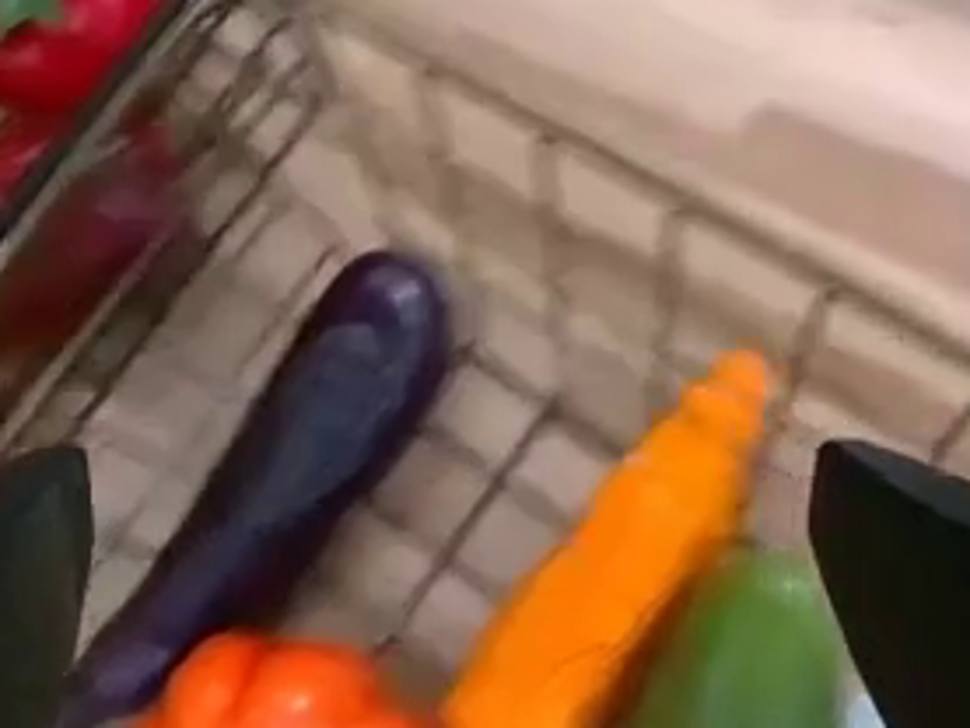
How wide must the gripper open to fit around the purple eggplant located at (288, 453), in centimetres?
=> I'd say 3.8 centimetres.
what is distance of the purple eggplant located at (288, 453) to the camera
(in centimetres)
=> The camera is 30.6 centimetres from the purple eggplant located at (288, 453).
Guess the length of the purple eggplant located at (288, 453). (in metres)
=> Roughly 0.142 metres at its longest.
